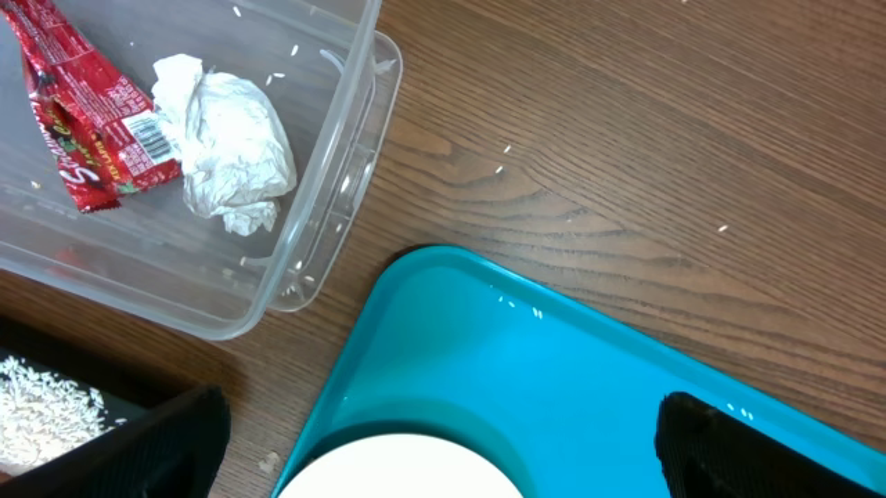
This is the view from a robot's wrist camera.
Q: In the image seen by the wrist camera, must the arm shift upward or downward to aim at the red wrapper?
A: up
Q: Figure out the distance from the fingertips to the teal tray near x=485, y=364.
A: roughly 21.8cm
Q: left or right of the gripper, the red wrapper?
A: left
Q: How far does the hand have to reach forward to get level with the red wrapper?
A: roughly 17.7cm
